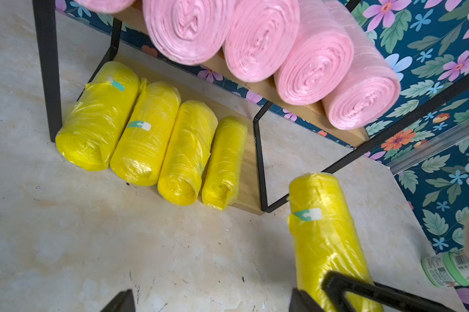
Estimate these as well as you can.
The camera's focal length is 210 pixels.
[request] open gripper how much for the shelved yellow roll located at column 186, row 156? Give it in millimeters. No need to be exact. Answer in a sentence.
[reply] I'd estimate 51 millimeters.
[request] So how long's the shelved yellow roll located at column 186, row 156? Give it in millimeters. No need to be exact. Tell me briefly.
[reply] 141 millimeters or so.
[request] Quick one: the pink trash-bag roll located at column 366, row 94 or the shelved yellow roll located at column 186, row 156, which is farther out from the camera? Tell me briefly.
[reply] the shelved yellow roll
